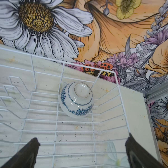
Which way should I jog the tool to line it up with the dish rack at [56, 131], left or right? Left, no doubt.
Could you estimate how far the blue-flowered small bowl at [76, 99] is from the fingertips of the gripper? Approximately 16.5 centimeters.
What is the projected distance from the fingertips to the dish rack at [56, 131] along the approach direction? 13.0 centimeters forward.
